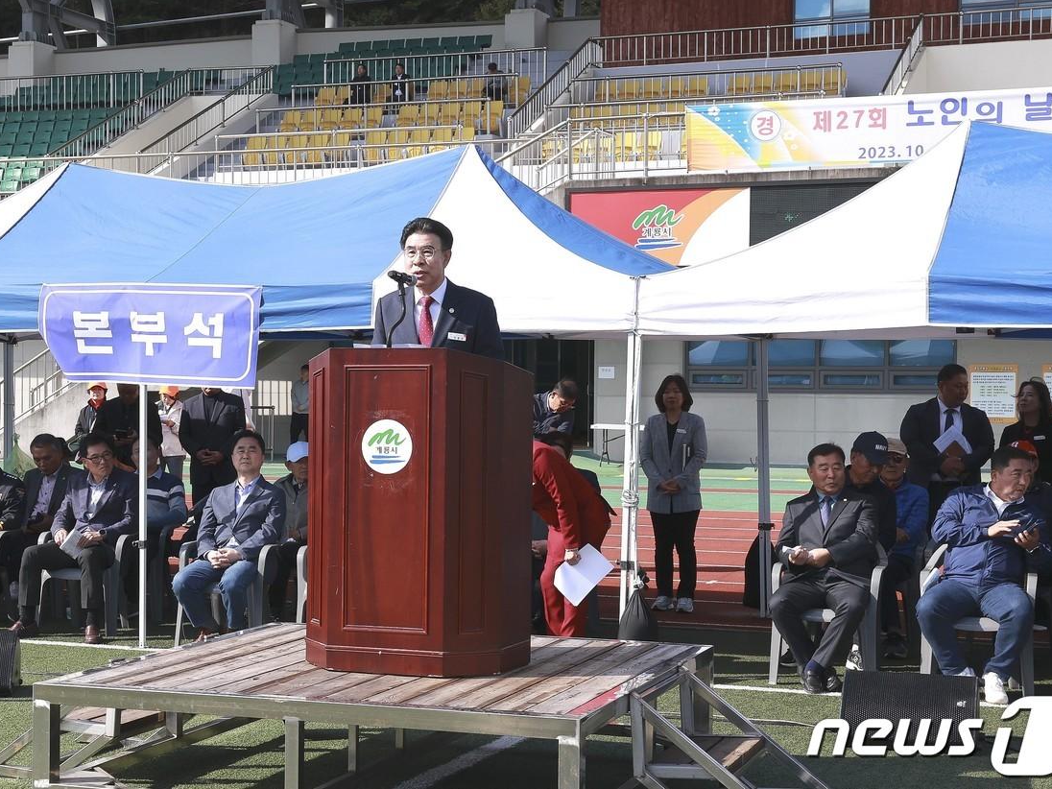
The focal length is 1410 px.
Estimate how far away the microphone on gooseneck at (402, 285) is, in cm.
475.4
